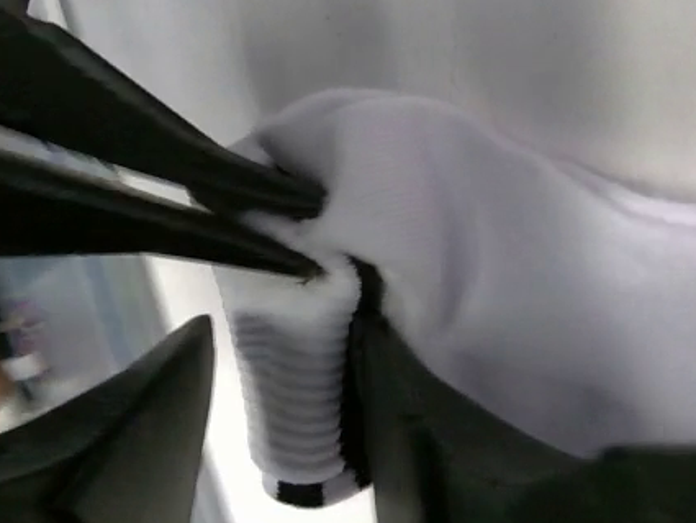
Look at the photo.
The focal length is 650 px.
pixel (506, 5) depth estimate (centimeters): 9.8
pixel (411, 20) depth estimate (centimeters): 11.4
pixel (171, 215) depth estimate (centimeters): 10.8
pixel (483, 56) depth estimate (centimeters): 10.4
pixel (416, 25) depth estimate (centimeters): 11.4
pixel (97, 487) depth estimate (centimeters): 7.1
